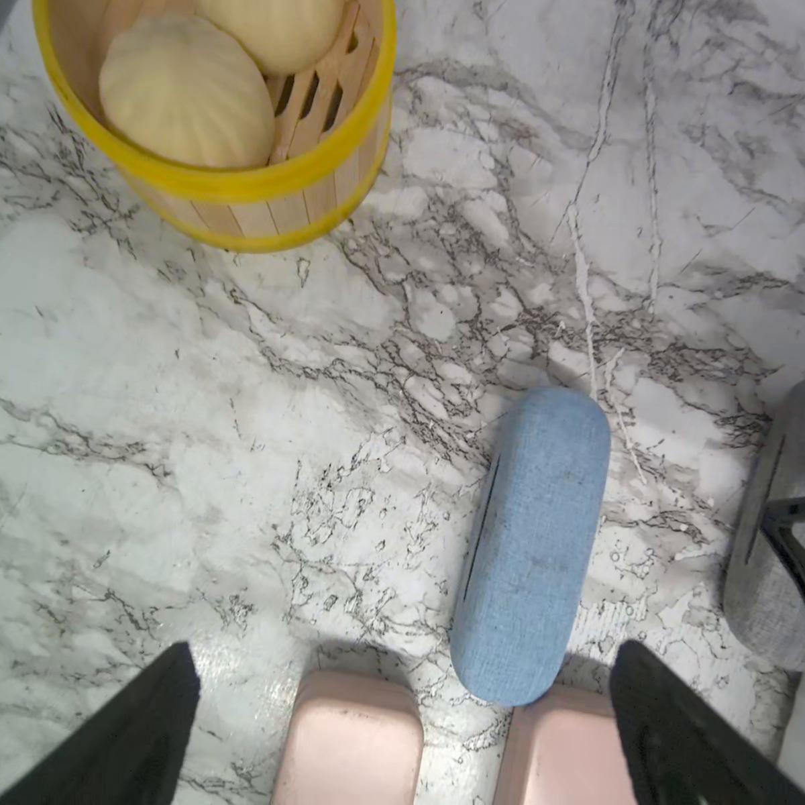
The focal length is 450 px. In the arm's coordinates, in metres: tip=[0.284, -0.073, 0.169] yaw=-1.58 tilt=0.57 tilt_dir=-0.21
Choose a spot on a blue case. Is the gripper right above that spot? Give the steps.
Blue case: pixel (539, 510)
Where the gripper would land: (357, 531)
Gap right in the image ≈ 0.089 m
Gap up in the image ≈ 0.014 m
Image right, in the arm's axes = (cos(yaw), sin(yaw)) = (cos(-1.58), sin(-1.58)) = (-0.009, -1.000)
Image up, in the arm's axes = (-sin(yaw), cos(yaw)) = (1.000, -0.009)
Move = gap right × image right + gap up × image up = 0.089 × (-0.009, -1.000) + 0.014 × (1.000, -0.009) = (0.013, -0.089) m
Target = tip + move = (0.284, -0.073) + (0.013, -0.089) = (0.297, -0.162) m
Length of the move = √(0.013² + (-0.089)²) = 0.090 m
Lined up (within 0.02 m)? 0.090 ≥ 0.02, so no
